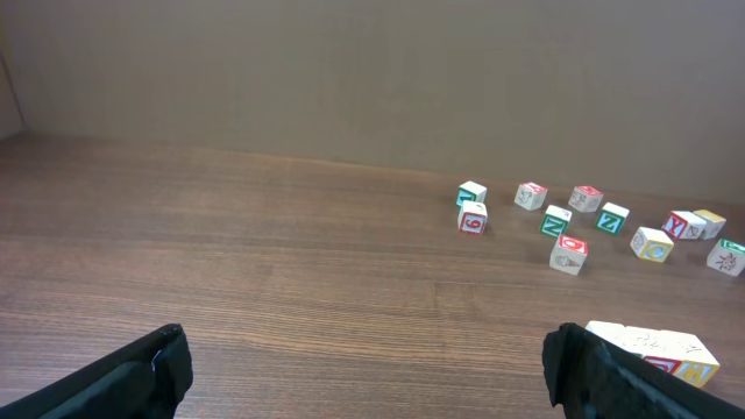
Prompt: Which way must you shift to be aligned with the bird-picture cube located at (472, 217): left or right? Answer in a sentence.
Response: Aligning the TCP with the bird-picture cube located at (472, 217) requires a shift to the right.

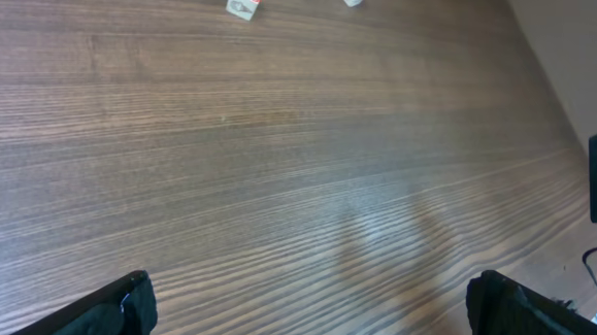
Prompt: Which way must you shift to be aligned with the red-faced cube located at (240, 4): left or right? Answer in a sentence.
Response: Aligning the TCP with the red-faced cube located at (240, 4) requires a shift to the left.

